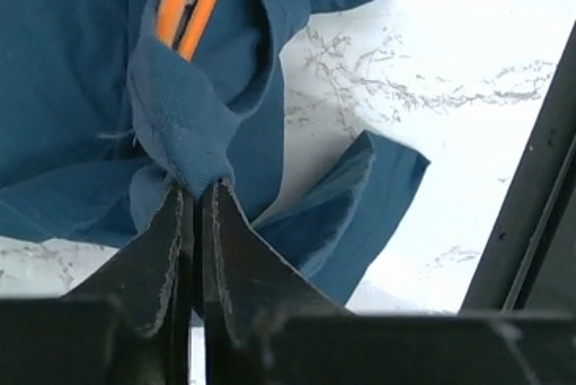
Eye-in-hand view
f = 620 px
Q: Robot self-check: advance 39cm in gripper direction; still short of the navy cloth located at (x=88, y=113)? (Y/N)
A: N
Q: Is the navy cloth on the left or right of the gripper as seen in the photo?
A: Left, as far as I can tell.
